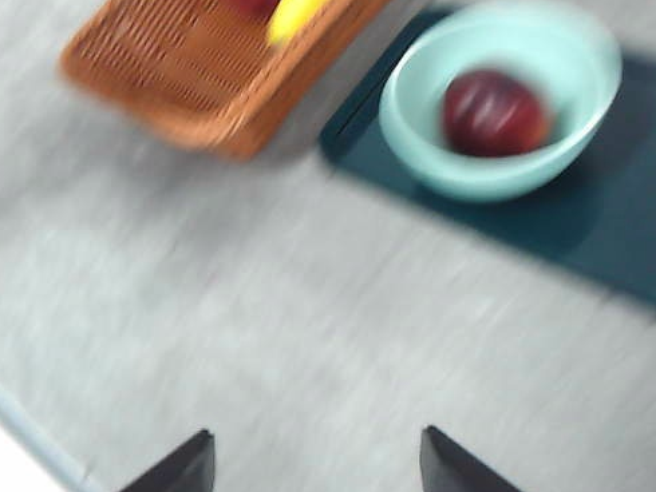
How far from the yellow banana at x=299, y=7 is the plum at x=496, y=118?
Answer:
18.0 cm
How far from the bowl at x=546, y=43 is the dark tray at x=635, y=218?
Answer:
11.3 cm
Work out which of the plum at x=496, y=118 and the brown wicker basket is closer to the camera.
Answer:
Pretty sure it's the plum.
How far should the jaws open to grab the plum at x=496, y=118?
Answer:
Somewhere near 5.6 cm.
